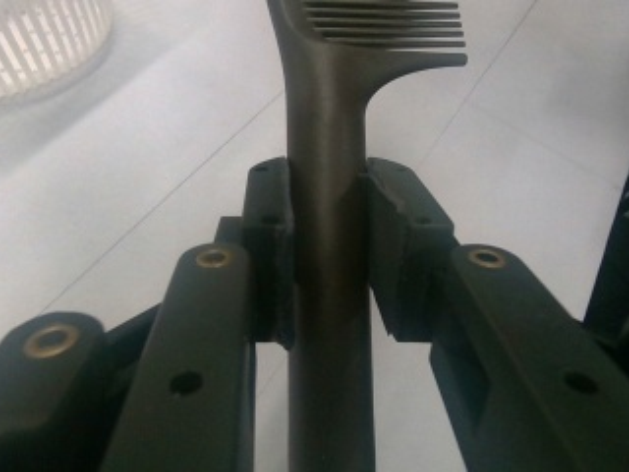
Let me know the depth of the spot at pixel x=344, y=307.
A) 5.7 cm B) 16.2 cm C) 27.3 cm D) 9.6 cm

D

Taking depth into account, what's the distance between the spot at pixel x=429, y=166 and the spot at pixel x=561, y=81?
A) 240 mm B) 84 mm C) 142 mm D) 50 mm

C

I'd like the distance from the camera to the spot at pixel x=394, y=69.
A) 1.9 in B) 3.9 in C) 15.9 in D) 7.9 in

B

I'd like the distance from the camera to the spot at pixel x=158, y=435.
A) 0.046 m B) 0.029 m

A

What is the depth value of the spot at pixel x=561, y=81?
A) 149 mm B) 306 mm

B

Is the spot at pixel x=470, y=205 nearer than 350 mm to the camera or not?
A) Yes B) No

A

